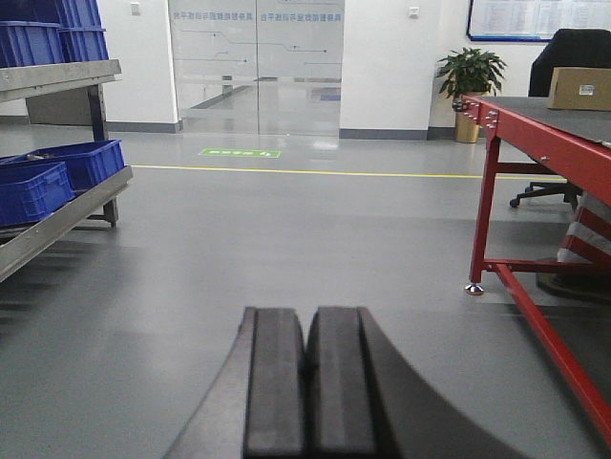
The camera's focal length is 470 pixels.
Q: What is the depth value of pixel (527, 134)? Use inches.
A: 57.4 inches
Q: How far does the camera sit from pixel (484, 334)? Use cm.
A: 170.5 centimeters
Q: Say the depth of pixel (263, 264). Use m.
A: 2.229 meters
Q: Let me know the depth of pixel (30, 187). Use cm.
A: 174.0 centimeters
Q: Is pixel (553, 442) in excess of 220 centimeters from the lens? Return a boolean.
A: false
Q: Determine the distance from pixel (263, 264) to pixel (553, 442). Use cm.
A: 135.3 centimeters
